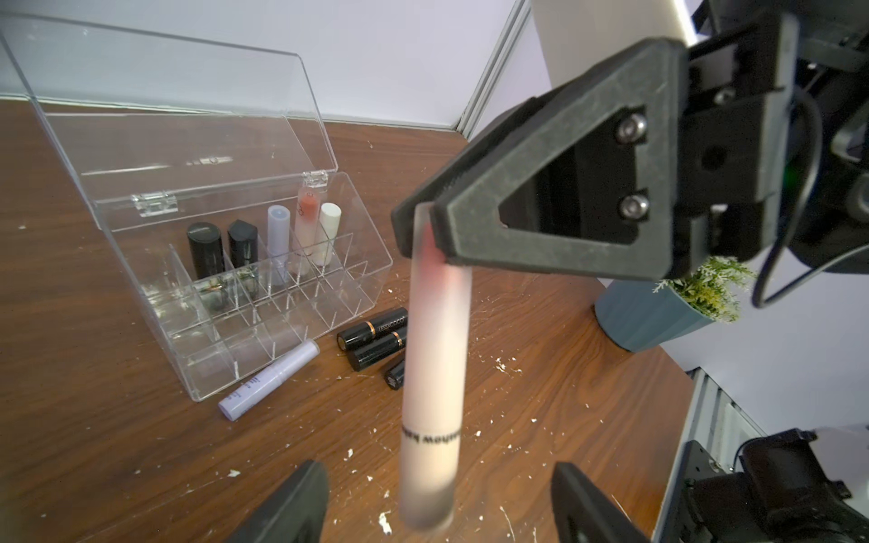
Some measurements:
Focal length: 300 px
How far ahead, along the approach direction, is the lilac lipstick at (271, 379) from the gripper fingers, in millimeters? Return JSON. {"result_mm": 127}
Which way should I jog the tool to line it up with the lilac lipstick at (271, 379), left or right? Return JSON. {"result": "left"}
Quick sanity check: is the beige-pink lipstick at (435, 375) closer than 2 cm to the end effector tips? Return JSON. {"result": false}
